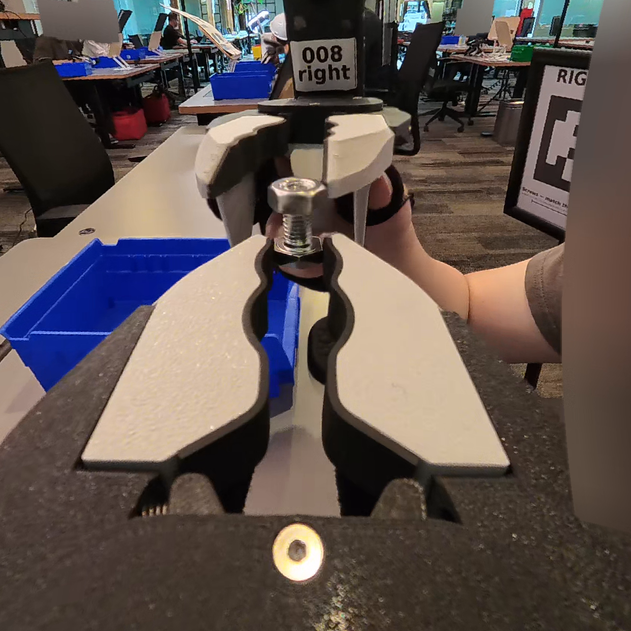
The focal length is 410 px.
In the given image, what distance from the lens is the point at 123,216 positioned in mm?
964

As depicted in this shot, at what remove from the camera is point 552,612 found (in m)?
0.051

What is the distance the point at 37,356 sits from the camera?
423 millimetres

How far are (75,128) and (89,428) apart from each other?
1712 mm

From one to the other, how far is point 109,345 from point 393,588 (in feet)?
0.215

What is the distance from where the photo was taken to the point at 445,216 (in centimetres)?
257.9

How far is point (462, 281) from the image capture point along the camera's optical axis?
0.429 m

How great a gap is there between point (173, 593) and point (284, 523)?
0.014 meters

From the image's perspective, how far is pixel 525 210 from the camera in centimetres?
80.9

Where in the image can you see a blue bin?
(131, 295)

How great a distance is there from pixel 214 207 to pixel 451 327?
15.5cm

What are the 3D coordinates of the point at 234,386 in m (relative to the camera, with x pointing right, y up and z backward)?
(-0.015, -0.012, -0.077)

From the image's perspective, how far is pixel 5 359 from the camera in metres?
0.521

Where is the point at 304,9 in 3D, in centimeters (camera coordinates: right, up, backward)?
(-0.6, 17.2, -20.7)

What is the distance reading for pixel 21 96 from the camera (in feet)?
3.895

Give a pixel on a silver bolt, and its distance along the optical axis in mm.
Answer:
[295, 226], 126 mm
